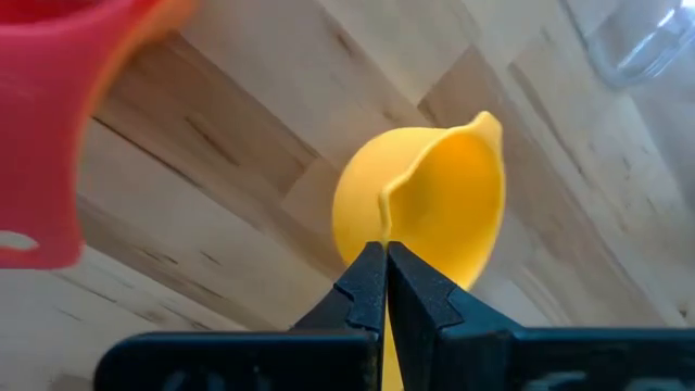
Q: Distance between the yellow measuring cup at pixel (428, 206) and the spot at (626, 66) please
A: Roughly 133 mm.
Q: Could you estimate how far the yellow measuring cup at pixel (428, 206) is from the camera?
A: Roughly 164 mm.
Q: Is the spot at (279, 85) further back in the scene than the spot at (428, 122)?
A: No.
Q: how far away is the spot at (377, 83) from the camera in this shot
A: Roughly 151 mm.
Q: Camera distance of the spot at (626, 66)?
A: Roughly 185 mm.
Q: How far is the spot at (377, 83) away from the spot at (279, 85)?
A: Roughly 41 mm.
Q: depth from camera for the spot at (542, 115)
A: Roughly 180 mm.
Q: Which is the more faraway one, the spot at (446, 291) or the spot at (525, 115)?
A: The spot at (525, 115).
